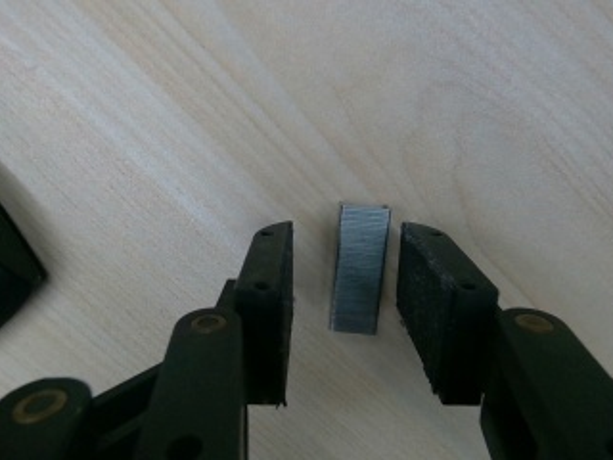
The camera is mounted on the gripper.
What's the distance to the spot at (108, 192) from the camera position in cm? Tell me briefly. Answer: That's 11.8 cm.
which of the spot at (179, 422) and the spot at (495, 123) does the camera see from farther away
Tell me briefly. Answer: The spot at (495, 123) is deeper.
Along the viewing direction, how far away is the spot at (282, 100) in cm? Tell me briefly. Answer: The spot at (282, 100) sits about 11.0 cm away.
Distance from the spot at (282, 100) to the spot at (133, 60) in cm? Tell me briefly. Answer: Roughly 4.1 cm in a straight line.
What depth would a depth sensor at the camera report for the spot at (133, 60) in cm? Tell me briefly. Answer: Looks like 11.0 cm.
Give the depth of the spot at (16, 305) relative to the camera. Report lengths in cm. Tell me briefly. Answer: 11.7 cm from the camera.
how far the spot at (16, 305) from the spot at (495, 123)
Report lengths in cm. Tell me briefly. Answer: Straight line: 14.1 cm.
